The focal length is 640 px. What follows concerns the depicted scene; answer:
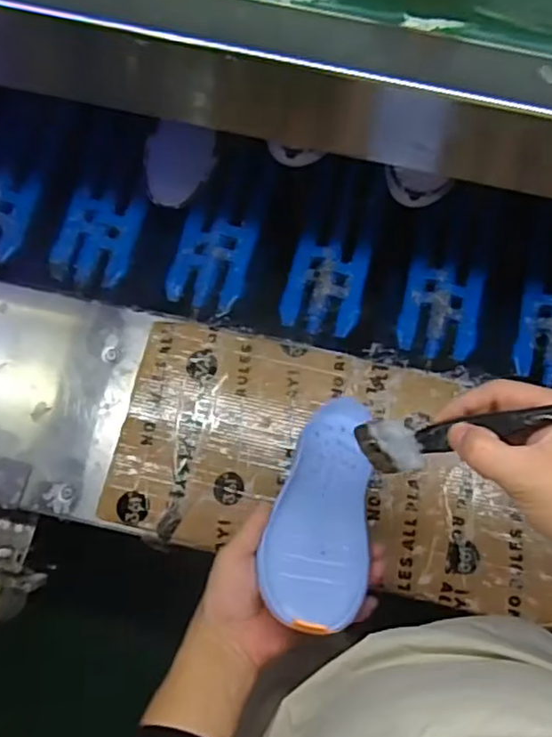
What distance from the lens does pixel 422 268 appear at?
29.48 inches

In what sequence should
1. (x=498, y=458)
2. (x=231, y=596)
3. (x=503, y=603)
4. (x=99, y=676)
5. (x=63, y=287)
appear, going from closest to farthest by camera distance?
1. (x=498, y=458)
2. (x=231, y=596)
3. (x=503, y=603)
4. (x=63, y=287)
5. (x=99, y=676)

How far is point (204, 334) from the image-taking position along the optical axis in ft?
2.325

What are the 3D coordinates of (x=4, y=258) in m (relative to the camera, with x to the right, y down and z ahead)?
(-0.306, -0.125, 0.776)

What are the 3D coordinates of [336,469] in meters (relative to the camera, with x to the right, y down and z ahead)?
(0.060, 0.096, 0.601)

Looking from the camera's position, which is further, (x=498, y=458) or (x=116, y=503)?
(x=116, y=503)

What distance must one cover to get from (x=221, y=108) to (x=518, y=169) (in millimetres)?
345

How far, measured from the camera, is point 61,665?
103.8 cm

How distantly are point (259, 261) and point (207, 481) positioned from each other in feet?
0.880

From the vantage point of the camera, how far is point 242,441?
68.1cm

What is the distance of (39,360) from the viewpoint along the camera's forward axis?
2.372 feet

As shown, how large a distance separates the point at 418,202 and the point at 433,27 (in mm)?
297

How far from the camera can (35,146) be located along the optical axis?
0.800 m

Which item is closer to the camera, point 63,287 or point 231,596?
point 231,596

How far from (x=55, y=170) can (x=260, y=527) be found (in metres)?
0.510

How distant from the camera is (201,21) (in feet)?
1.177

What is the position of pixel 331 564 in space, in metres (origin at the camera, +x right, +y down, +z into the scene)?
(0.048, 0.165, 0.529)

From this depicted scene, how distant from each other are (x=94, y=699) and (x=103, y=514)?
0.535 meters

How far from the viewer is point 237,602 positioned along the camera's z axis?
0.512 metres

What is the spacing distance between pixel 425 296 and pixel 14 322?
1.497ft

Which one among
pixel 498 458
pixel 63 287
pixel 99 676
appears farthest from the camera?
pixel 99 676

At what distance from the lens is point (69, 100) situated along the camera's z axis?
785 millimetres

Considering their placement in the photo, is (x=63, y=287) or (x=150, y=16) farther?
(x=63, y=287)
